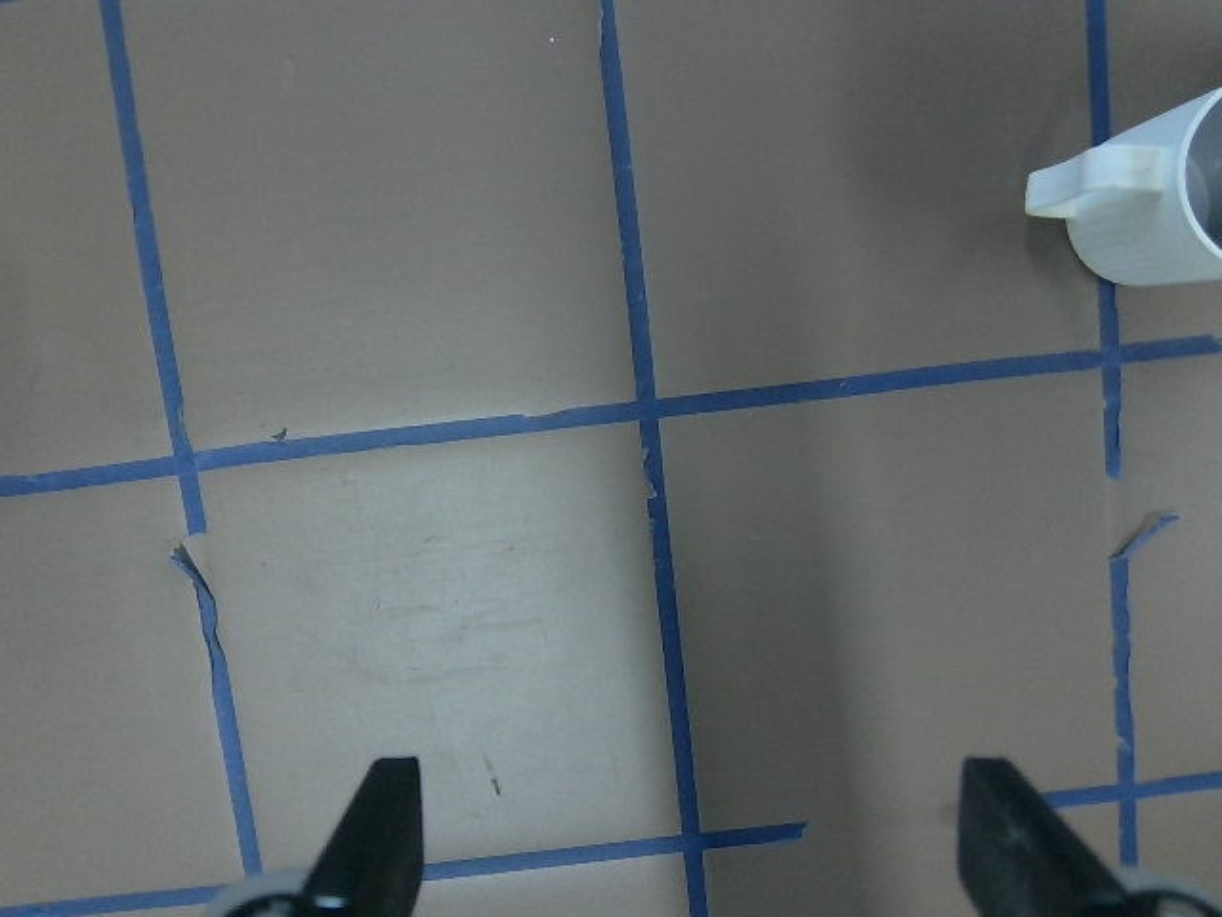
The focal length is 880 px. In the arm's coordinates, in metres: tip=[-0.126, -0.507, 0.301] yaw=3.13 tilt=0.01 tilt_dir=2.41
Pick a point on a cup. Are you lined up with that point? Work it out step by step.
Cup: at (1138, 199)
Going straight down, the gripper lands at: (637, 507)
Error right in the picture ~ 0.209 m
Error up in the picture ~ 0.142 m
Picture right, in the arm's axes = (cos(yaw), sin(yaw)) = (cos(3.13), sin(3.13)) = (-1.000, 0.012)
Picture up, in the arm's axes = (-sin(yaw), cos(yaw)) = (-0.012, -1.000)
Move = error right * picture right + error up * picture up = 0.209 * (-1.000, 0.012) + 0.142 * (-0.012, -1.000) = (-0.211, -0.139) m
Target = tip + move = (-0.126, -0.507) + (-0.211, -0.139) = (-0.337, -0.646) m
Length of the move = sqrt((-0.211)**2 + (-0.139)**2) = 0.253 m
Lined up (within 0.02 m)? 0.253 >= 0.02, so no
